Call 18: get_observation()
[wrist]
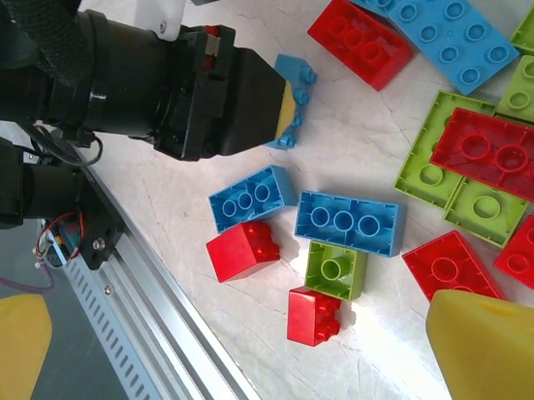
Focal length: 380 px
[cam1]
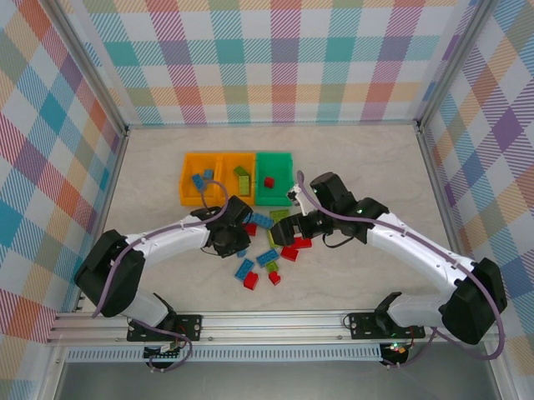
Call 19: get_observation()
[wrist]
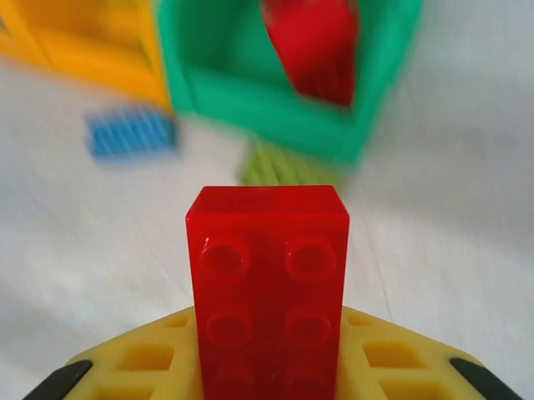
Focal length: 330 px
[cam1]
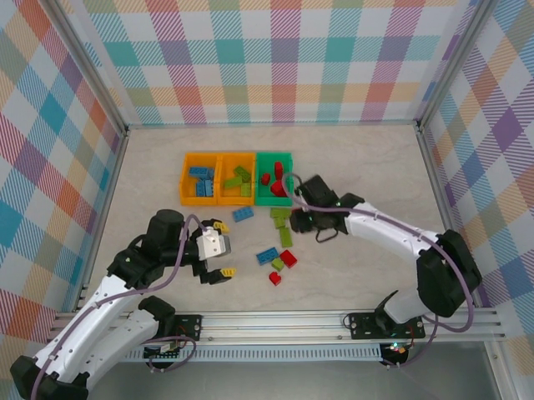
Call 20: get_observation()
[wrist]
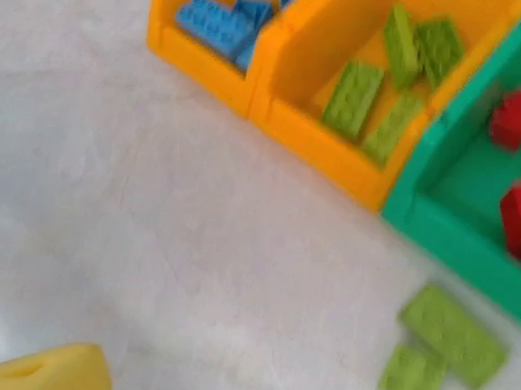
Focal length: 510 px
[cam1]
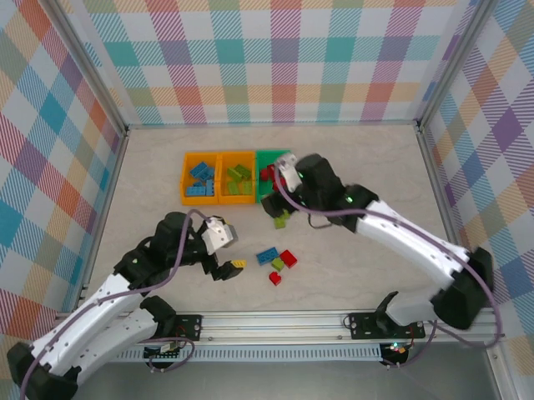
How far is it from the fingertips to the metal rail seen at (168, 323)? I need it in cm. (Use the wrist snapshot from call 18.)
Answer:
28.6 centimeters
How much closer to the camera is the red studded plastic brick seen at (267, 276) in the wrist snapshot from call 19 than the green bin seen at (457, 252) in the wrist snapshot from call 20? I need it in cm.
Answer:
23.3 centimeters
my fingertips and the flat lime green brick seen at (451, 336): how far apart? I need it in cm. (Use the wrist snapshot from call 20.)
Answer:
23.8 centimeters
